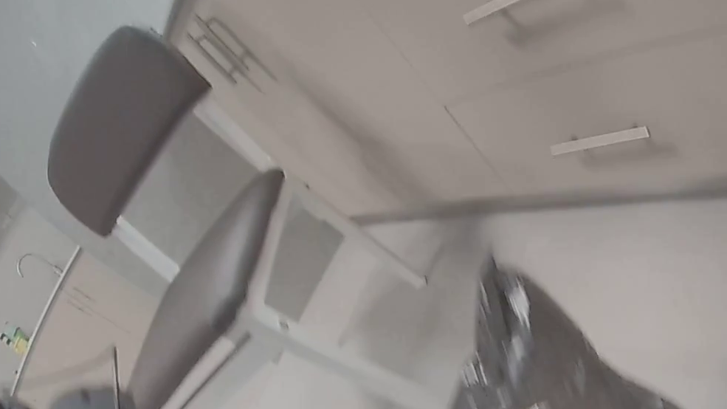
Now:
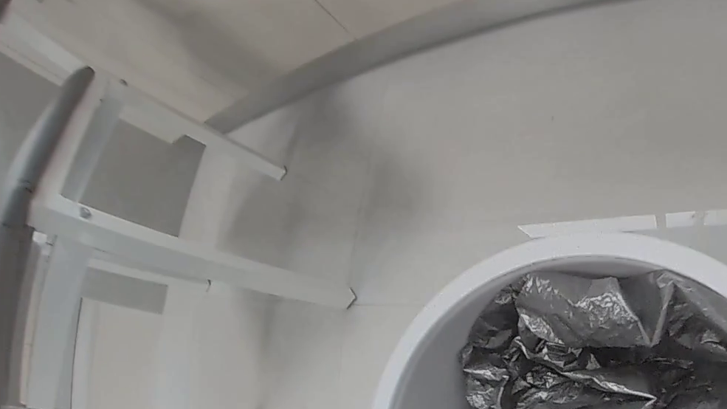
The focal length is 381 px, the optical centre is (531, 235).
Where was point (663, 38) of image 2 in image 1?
out of view
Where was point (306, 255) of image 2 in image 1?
[434, 367]
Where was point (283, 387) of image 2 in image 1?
out of view
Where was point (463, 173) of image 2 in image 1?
[591, 336]
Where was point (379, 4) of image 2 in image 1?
[539, 175]
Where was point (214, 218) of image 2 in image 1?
[347, 300]
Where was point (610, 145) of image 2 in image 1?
[722, 340]
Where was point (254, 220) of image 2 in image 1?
[387, 317]
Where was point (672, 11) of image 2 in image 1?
out of view
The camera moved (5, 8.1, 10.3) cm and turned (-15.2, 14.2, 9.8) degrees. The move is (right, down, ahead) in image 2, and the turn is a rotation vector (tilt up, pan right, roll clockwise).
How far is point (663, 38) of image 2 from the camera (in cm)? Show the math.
In image 1: out of view, so can't triangulate
Depth by eye ≈ 47.6 cm
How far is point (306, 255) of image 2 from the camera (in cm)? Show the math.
In image 1: (434, 367)
Lens distortion: too large to triangulate
Depth by eye ≈ 59.7 cm
